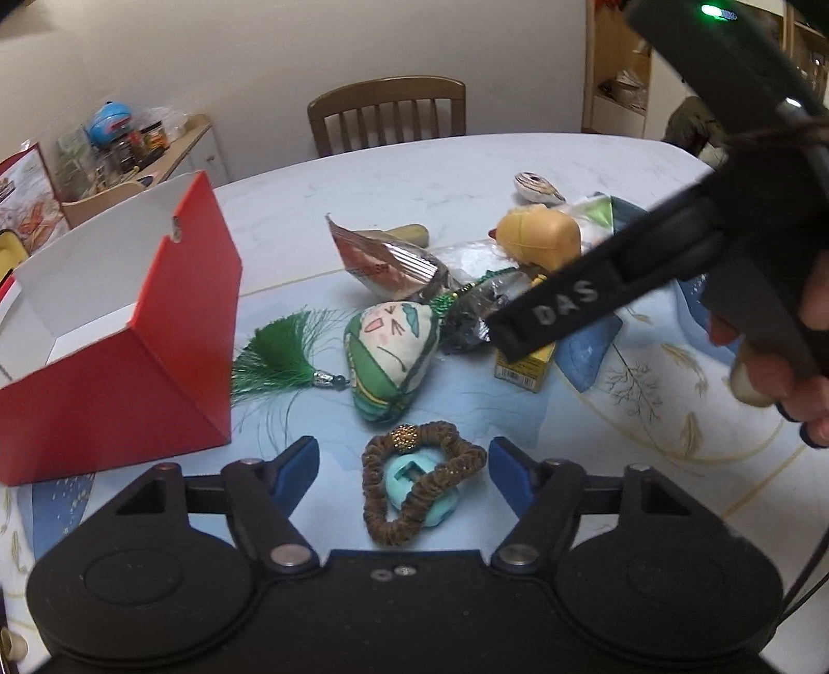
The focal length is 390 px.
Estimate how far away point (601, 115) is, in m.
2.311
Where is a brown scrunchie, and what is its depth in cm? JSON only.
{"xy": [467, 457], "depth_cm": 17.0}
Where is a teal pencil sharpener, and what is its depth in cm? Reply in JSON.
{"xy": [404, 471], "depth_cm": 18.8}
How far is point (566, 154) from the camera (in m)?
0.489
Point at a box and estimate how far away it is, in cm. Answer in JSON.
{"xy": [110, 387], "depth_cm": 16.1}
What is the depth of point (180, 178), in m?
0.275
